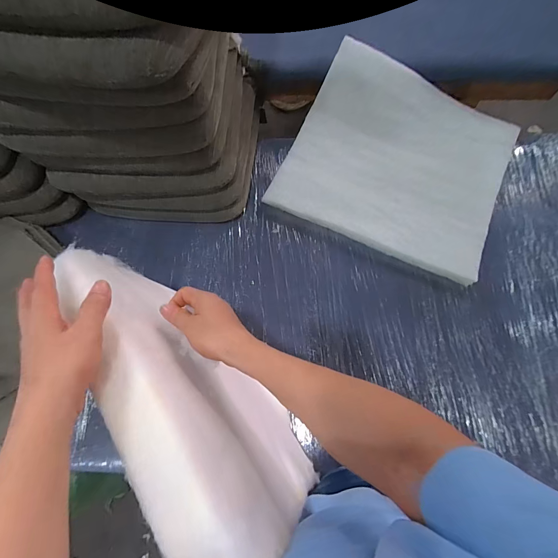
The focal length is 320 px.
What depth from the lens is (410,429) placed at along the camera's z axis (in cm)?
31.2

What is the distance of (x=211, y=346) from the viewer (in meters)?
0.39

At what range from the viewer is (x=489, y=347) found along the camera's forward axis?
0.71 metres

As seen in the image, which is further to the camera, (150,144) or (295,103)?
(295,103)

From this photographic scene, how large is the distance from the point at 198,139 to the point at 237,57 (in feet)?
1.22

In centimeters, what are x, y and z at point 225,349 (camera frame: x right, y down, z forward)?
(-6.6, 8.7, 38.7)

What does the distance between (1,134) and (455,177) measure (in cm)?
101.6

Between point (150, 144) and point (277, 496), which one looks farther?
point (150, 144)

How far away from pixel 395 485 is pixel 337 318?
0.45 metres

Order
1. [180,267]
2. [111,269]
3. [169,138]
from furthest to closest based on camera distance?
1. [180,267]
2. [169,138]
3. [111,269]

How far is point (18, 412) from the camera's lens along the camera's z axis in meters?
0.27

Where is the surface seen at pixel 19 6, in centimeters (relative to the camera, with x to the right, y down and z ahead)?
(-29.8, -31.3, 36.2)

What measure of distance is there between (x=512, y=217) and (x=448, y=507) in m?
0.83

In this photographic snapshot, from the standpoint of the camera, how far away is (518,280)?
2.509ft

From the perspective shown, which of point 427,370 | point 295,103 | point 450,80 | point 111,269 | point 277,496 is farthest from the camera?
point 295,103

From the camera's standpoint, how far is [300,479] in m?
0.51

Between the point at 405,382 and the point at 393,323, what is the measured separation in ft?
0.43

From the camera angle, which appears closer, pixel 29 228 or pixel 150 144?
pixel 150 144

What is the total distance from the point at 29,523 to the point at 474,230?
0.90m

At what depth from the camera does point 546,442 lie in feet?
2.06

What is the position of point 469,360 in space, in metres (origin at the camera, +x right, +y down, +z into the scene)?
(0.425, 0.183, 0.703)

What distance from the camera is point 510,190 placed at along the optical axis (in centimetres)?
85.3

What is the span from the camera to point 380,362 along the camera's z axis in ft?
2.32
